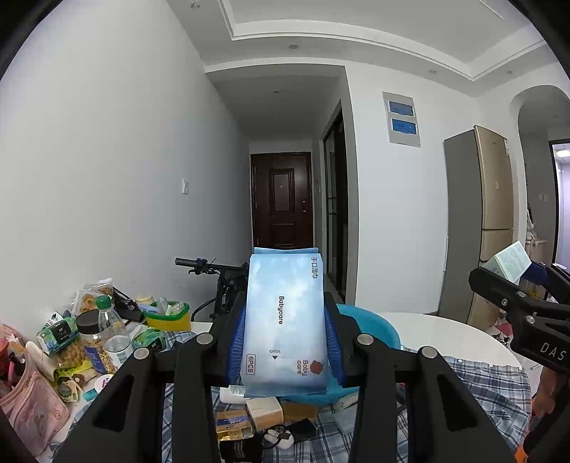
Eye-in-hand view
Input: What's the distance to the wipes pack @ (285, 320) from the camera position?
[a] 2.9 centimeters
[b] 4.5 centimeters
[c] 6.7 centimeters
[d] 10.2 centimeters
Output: d
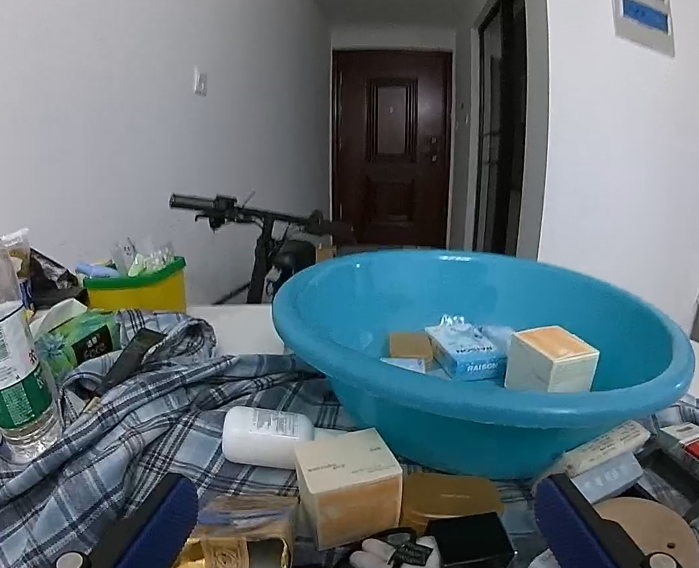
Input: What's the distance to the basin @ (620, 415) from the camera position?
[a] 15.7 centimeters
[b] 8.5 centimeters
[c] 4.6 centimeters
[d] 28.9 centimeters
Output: a
